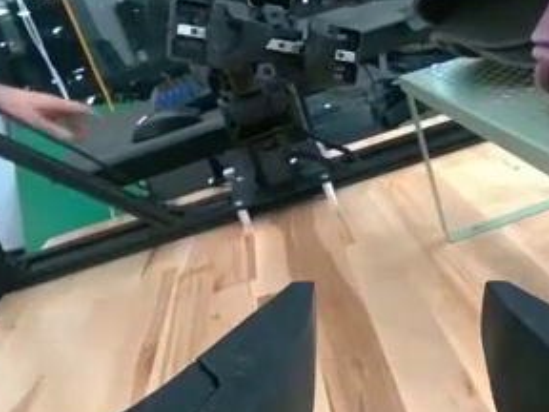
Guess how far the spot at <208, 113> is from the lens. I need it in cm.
Roughly 112 centimeters.

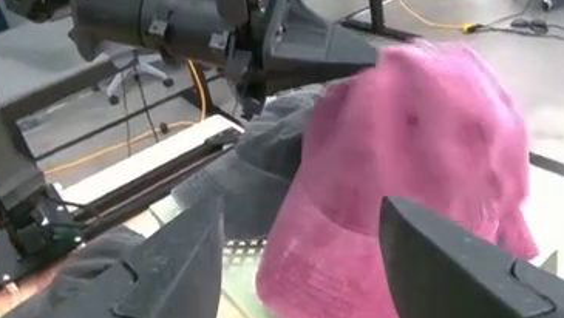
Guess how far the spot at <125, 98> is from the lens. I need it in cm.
Roughly 346 centimeters.

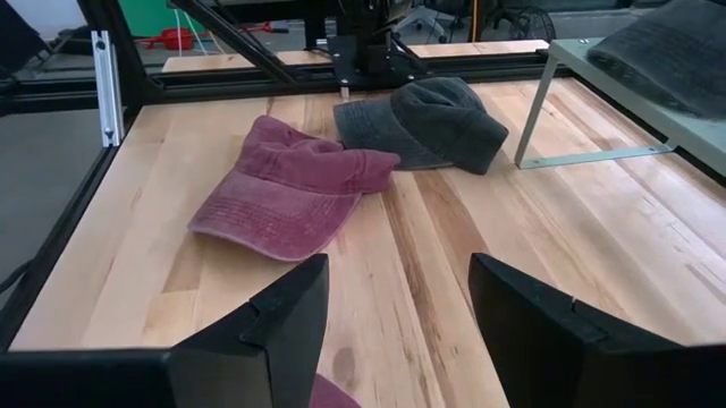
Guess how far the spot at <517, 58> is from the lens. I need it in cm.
Roughly 68 centimeters.

